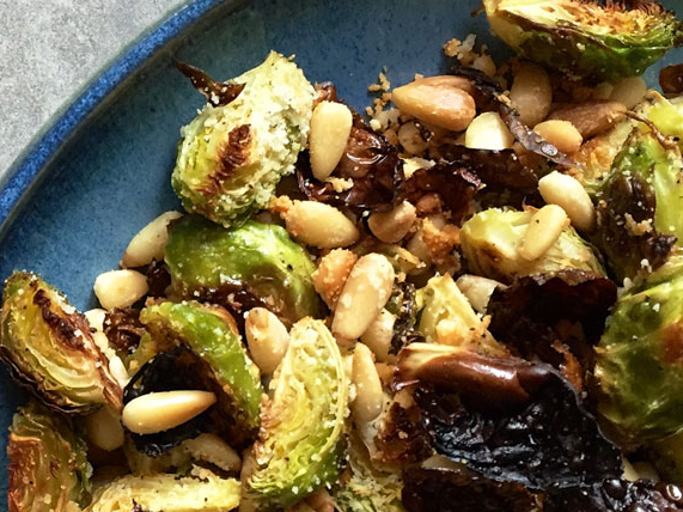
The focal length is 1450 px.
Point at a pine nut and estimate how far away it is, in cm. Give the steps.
Location: (164, 409)
Endpoints: (121, 420), (214, 397)
Apparent size = sqrt((214 - 121)^2 + (420 - 397)^2) = 96 px
Actual size: about 1.4 cm
Distance = focal length * actual size / apparent size = 1450 * 1.4 / 96 = 21.1 cm
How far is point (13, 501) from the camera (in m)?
0.214
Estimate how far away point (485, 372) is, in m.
0.197
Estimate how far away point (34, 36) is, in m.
0.263
